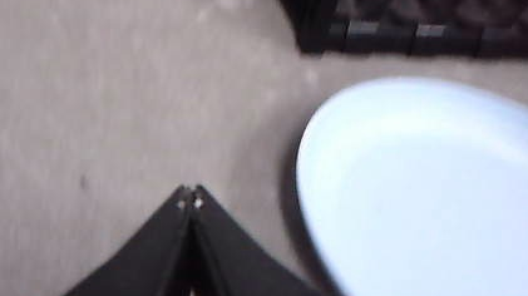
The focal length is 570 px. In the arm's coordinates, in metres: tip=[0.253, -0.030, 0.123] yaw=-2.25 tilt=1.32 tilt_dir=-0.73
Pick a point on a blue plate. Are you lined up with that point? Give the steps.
Blue plate: pixel (444, 203)
Going straight down, the gripper lands: below the picture
Gap right in the picture ≈ 0.153 m
Gap up in the picture ≈ 0.117 m
Picture right, in the arm's axes = (cos(yaw), sin(yaw)) = (cos(-2.25), sin(-2.25)) = (-0.628, -0.778)
Picture up, in the arm's axes = (-sin(yaw), cos(yaw)) = (0.778, -0.628)
Move = gap right × picture right + gap up × picture up = 0.153 × (-0.628, -0.778) + 0.117 × (0.778, -0.628) = (-0.005, -0.193) m
Target = tip + move = (0.253, -0.030) + (-0.005, -0.193) = (0.248, -0.223) m
Distance to move = √((-0.005)² + (-0.193)²) = 0.193 m
Lined up (within 0.02 m)? 0.193 ≥ 0.02, so no
